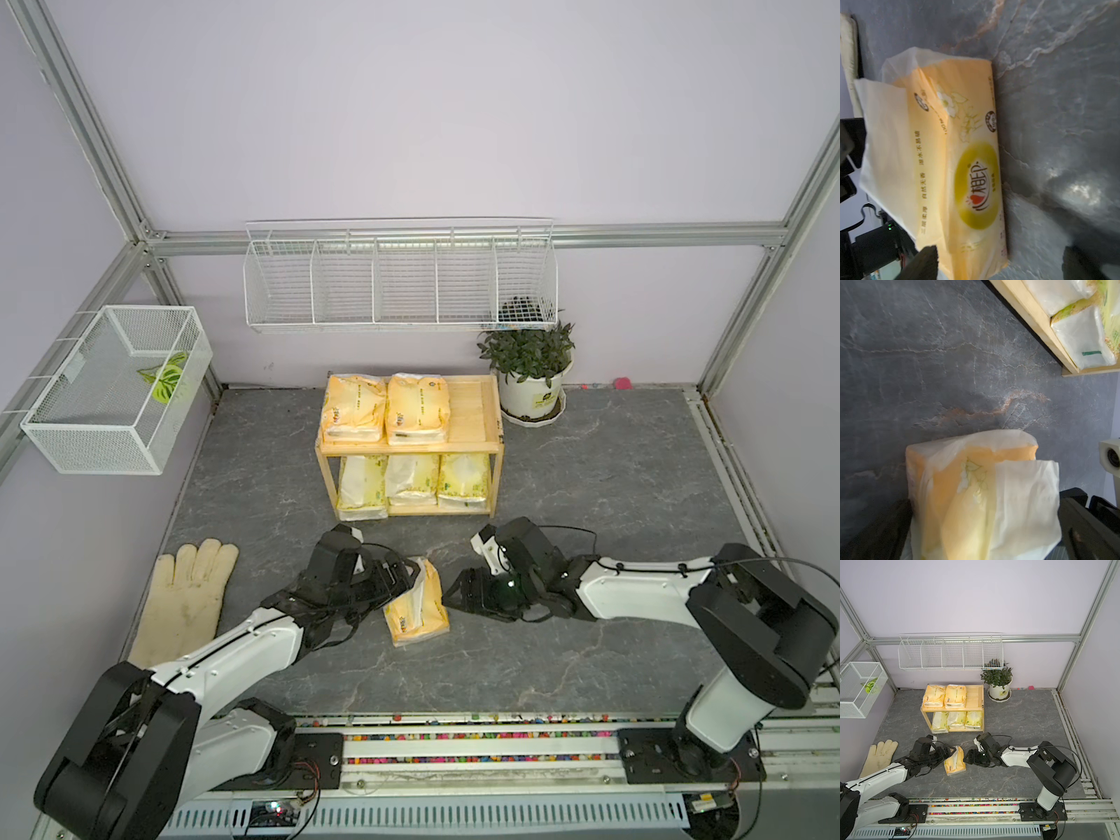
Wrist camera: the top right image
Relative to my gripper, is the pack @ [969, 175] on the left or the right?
left
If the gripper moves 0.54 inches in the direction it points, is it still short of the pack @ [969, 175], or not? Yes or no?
yes
